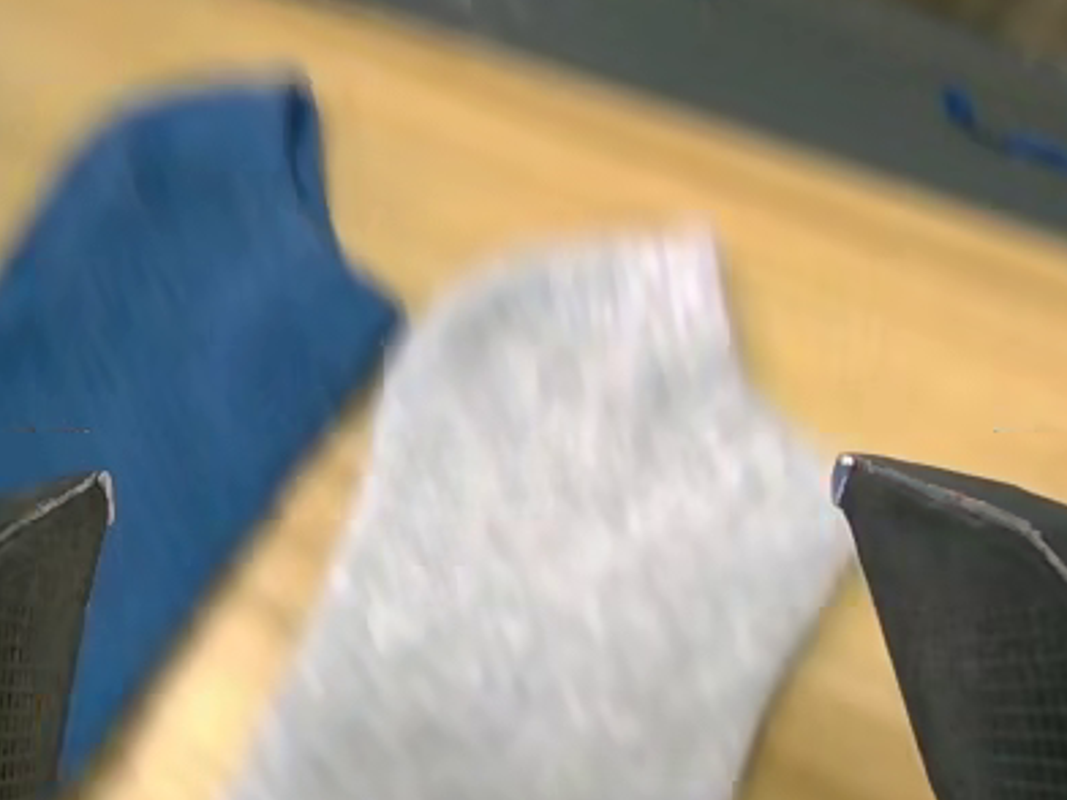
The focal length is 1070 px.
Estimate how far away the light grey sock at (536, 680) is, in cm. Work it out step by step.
Real size ≈ 8.0 cm
Edge pixels: (327, 598), (743, 761)
Size in the image = √((743 - 327)² + (761 - 598)²) = 447 px
Depth = focal length · real size / size in the image = 1070 · 8.0 / 447 = 19.1 cm
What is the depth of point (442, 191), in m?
0.239
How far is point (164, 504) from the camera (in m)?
0.216
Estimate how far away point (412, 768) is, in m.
0.189
